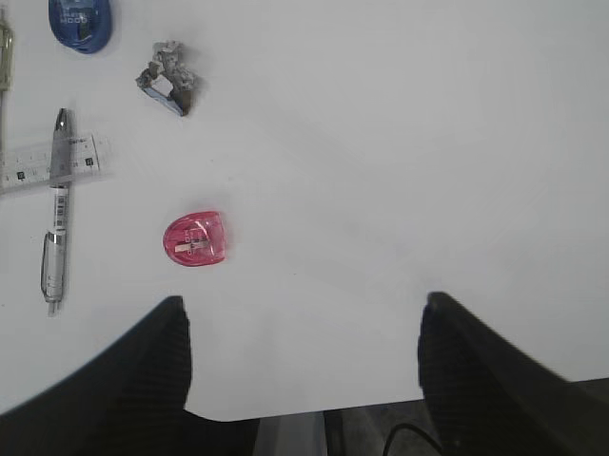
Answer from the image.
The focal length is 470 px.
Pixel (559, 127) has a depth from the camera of 32.1 centimeters.
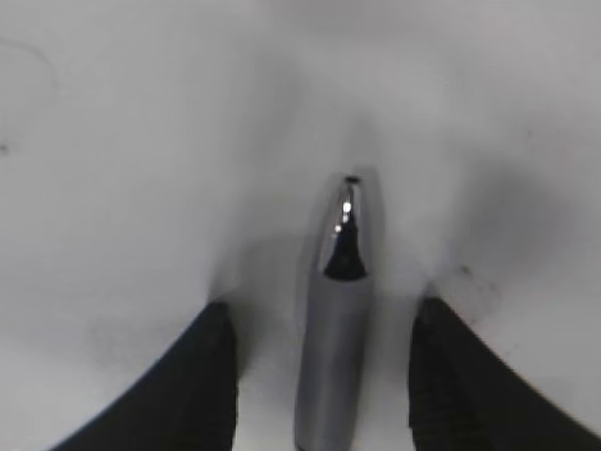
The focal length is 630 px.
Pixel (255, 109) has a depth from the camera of 10.0 centimeters.
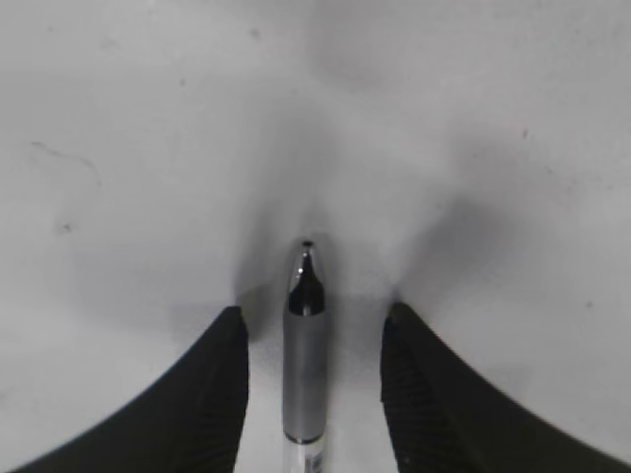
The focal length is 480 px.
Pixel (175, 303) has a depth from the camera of 12.2 centimeters.
